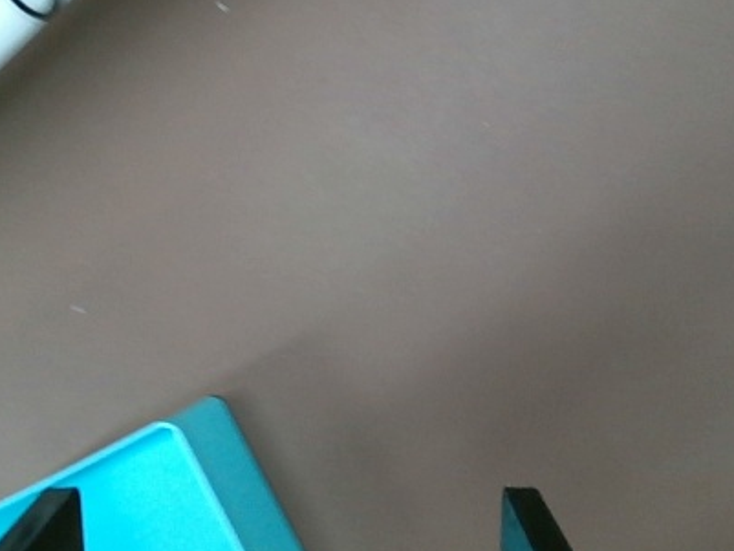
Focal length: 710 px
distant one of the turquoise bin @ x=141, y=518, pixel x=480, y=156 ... The turquoise bin @ x=141, y=518
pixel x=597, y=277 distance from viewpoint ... 55.3 centimeters
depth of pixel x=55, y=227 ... 61.7 centimeters
